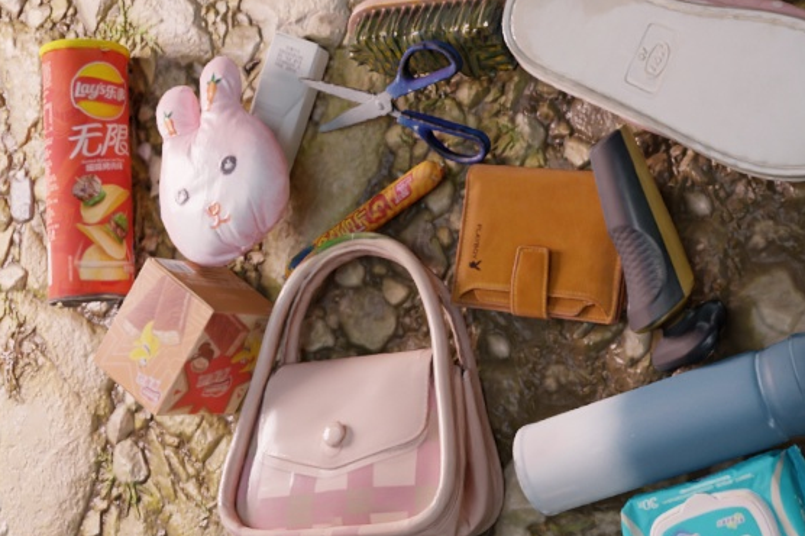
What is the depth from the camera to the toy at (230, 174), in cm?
102.3
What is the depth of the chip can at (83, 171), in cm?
109.3
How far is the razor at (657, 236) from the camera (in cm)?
87.7
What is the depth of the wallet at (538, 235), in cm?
93.5
